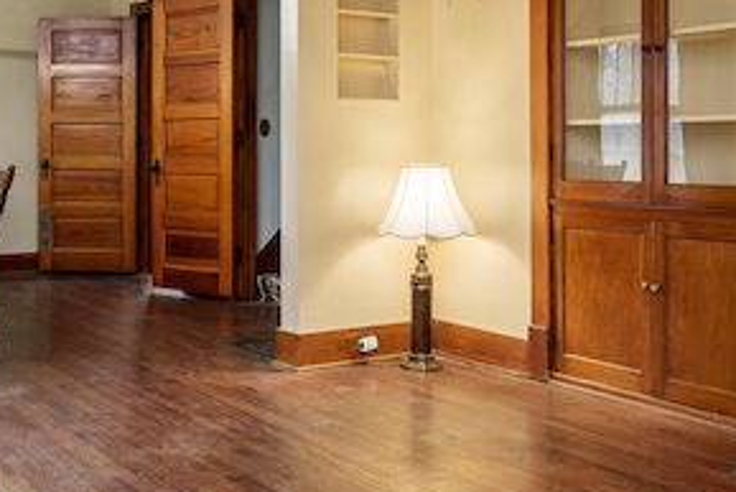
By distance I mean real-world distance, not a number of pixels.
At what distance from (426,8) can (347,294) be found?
1579 millimetres

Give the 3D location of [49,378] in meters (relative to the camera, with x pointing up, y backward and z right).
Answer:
(-0.62, -4.26, -1.49)

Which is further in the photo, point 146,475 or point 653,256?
point 653,256

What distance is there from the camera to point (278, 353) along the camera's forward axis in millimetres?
4734

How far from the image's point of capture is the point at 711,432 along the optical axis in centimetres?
379

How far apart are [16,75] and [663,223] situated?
5844 millimetres

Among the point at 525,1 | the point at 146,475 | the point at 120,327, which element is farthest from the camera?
the point at 120,327

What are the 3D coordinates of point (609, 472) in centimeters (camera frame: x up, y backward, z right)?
(-74, -327, 79)

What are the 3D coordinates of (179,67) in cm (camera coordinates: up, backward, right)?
(134, -676, -141)

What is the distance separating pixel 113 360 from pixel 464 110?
221 centimetres

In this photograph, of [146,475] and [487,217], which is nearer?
[146,475]

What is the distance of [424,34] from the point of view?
4952 millimetres

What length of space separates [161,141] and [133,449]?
3996mm

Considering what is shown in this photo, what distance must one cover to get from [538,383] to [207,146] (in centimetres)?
319

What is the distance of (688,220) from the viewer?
3.94m

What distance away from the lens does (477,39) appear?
15.6 feet

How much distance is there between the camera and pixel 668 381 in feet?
13.4

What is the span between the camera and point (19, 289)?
6964mm

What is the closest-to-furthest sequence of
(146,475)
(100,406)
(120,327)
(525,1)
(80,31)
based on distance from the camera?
1. (146,475)
2. (100,406)
3. (525,1)
4. (120,327)
5. (80,31)

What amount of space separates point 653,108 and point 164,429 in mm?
2406

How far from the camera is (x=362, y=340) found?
4.81 m

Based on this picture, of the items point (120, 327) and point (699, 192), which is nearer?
point (699, 192)

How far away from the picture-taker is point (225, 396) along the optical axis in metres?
4.08
